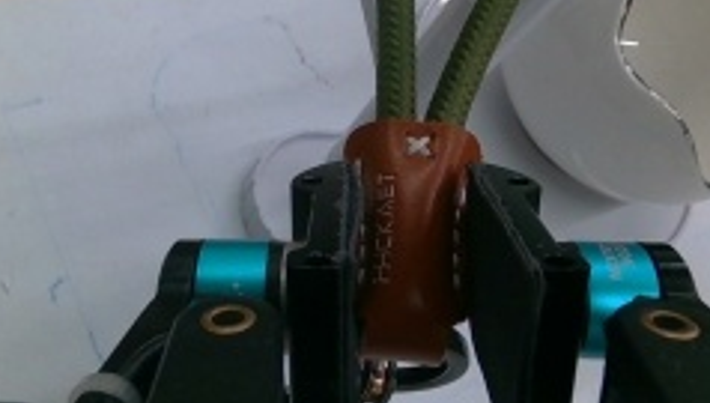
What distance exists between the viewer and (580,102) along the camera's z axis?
243 mm

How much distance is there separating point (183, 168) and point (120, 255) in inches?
1.61

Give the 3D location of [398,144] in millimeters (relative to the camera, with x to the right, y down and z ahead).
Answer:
(7, -9, 100)

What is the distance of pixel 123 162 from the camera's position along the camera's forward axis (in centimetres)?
23.4

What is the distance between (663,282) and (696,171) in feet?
0.60

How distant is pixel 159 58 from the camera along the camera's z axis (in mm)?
256

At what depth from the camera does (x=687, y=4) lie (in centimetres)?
30.1

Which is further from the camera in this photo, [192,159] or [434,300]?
[192,159]

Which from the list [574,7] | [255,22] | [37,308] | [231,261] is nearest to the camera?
[231,261]

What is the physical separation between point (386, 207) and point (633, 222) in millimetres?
247

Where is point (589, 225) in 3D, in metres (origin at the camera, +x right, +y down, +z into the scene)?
(0.107, 0.011, 0.297)

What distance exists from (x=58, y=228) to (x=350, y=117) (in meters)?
0.13

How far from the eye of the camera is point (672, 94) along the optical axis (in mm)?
319

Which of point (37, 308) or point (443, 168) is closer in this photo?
point (443, 168)

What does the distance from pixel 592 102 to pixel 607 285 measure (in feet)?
0.57

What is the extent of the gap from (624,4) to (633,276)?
17.0cm

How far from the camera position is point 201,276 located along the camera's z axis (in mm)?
85

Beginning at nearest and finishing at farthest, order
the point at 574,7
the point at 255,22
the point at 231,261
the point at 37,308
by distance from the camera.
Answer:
the point at 231,261
the point at 37,308
the point at 574,7
the point at 255,22

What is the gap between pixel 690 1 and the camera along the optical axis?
30.0cm

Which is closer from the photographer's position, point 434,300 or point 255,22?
point 434,300

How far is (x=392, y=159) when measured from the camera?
0.10 meters

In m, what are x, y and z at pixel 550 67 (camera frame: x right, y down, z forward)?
(0.075, -0.051, 0.247)

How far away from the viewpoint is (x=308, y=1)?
300mm
